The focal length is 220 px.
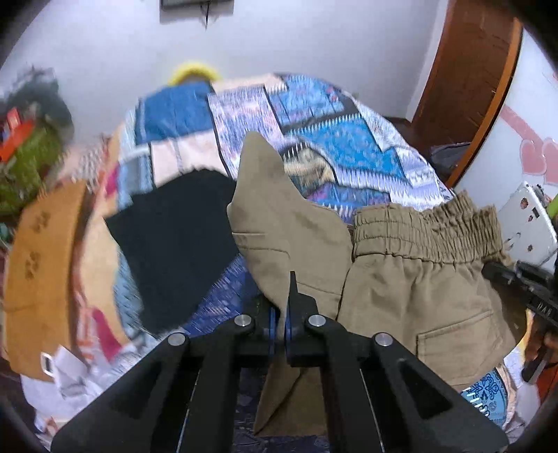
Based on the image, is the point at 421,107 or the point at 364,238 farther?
the point at 421,107

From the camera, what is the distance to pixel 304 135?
20.29 inches

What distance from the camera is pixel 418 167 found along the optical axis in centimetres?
44.4

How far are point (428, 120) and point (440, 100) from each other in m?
0.29

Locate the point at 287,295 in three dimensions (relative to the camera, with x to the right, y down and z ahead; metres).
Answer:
(0.003, 0.032, 0.094)

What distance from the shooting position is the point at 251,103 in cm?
52.2

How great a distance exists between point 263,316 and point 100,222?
0.41 m

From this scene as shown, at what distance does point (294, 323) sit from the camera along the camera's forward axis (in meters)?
0.08

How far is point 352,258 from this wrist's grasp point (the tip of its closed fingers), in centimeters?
7.1

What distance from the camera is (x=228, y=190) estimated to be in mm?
375

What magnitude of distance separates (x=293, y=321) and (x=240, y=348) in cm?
2.4

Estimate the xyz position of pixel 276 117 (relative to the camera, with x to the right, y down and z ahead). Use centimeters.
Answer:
(-1.0, -29.0, 52.8)

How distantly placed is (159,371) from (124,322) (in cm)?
24.7

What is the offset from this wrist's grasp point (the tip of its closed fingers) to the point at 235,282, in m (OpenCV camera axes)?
(-0.050, 0.030, 0.102)

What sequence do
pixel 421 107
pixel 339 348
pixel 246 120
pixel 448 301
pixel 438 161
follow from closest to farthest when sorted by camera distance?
pixel 339 348
pixel 448 301
pixel 246 120
pixel 438 161
pixel 421 107

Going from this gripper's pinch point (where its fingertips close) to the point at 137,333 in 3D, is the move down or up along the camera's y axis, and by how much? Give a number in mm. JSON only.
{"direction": "down", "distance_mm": 109}

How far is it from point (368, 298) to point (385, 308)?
1.6cm

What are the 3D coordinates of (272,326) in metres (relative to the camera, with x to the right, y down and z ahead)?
(-0.003, 0.042, 0.081)

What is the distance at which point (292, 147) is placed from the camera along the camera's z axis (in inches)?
15.44

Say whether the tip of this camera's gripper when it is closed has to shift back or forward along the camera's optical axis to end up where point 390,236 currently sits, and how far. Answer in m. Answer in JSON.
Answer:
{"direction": "forward", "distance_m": 0.037}

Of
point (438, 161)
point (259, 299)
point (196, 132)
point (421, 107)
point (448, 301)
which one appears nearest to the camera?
point (259, 299)

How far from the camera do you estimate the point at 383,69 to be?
1.35 m

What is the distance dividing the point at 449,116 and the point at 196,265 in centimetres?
231.8

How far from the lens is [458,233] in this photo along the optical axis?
6.94 inches

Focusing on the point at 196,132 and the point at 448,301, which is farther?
the point at 196,132

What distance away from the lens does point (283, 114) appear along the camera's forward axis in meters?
0.53

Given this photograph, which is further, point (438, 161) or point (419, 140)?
point (419, 140)
